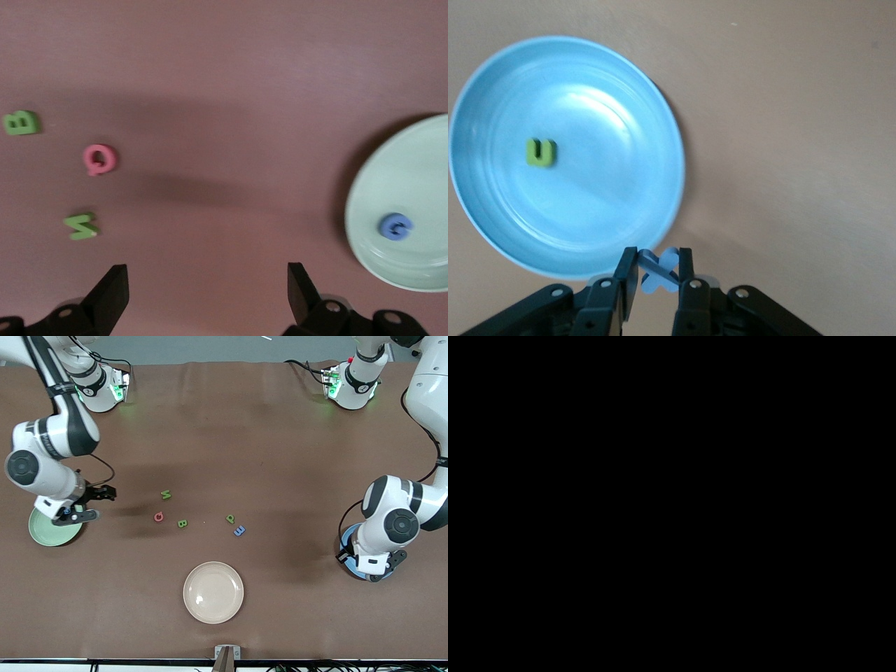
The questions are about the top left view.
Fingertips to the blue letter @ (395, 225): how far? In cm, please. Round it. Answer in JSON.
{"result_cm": 24}

